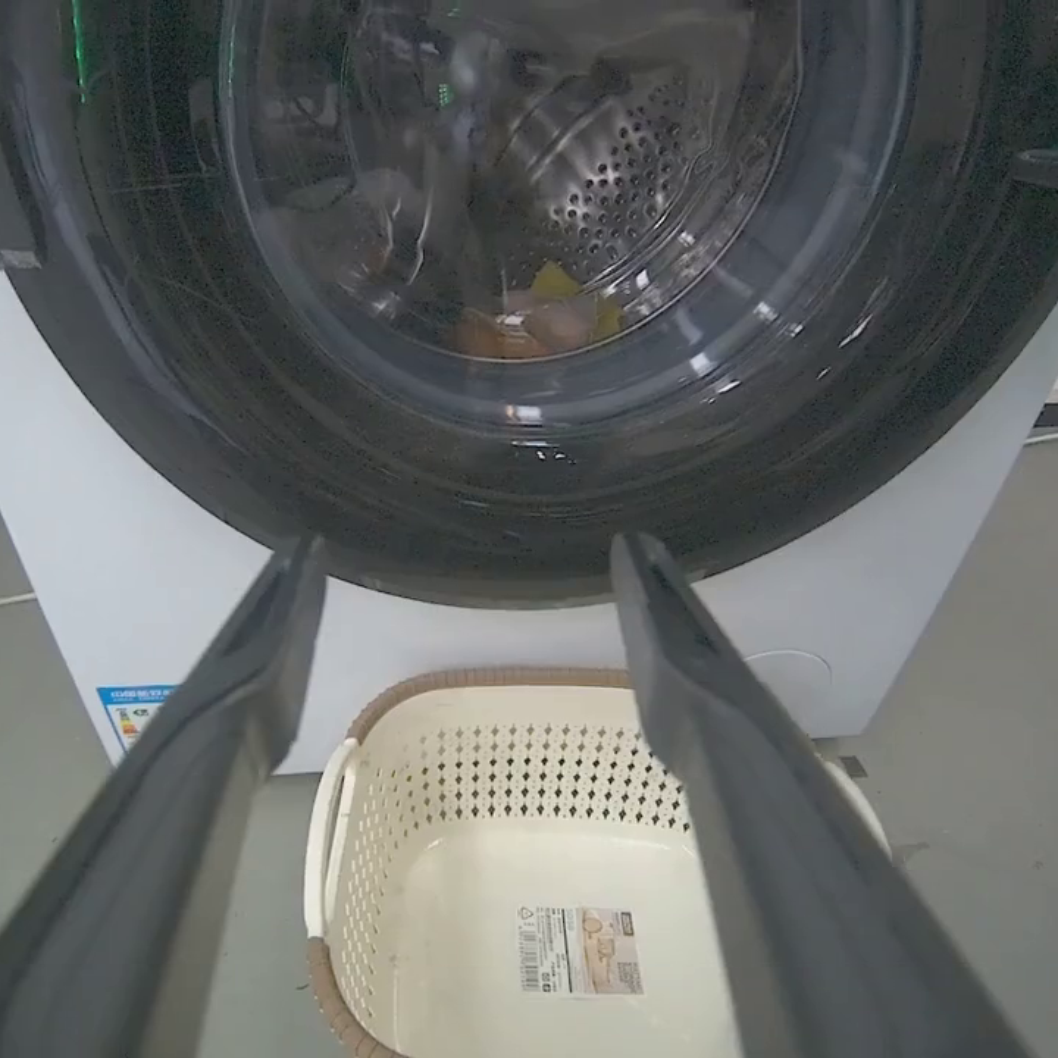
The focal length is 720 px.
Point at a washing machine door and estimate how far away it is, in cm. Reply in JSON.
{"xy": [159, 366], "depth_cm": 33.0}
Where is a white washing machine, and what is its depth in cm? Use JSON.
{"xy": [130, 557], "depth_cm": 42.7}
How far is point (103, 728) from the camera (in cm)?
51.5
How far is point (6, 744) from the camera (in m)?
0.62
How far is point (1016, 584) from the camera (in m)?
0.82
